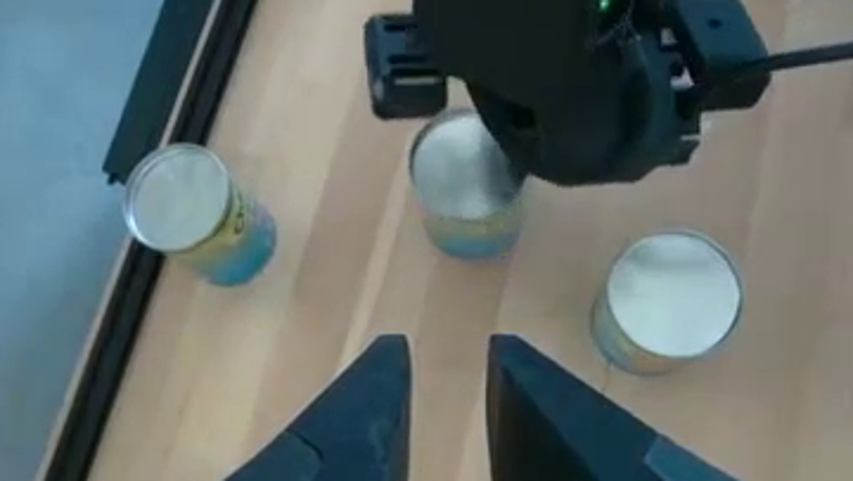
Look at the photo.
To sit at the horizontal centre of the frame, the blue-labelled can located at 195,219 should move right.
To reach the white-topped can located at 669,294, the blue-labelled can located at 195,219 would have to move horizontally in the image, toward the right.
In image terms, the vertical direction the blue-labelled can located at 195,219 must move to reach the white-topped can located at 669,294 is down.
